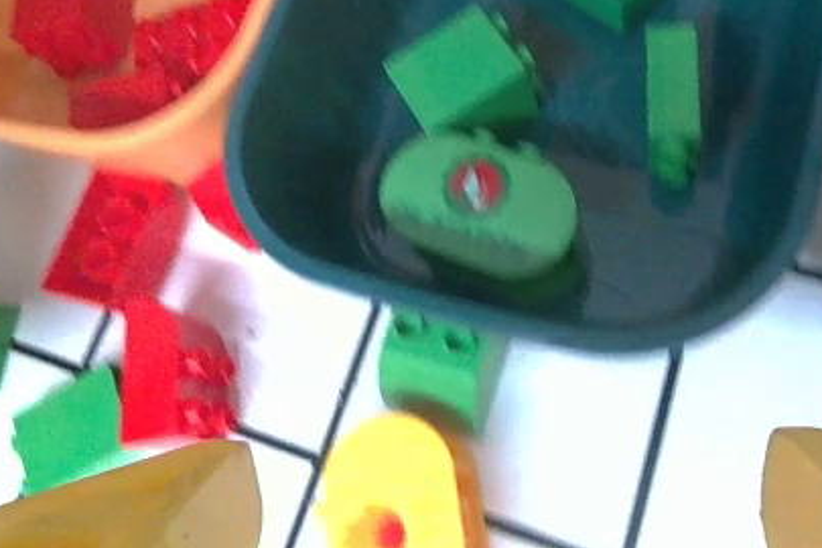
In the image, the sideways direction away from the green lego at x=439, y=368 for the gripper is right.
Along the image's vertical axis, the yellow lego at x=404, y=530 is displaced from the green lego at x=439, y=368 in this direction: down.
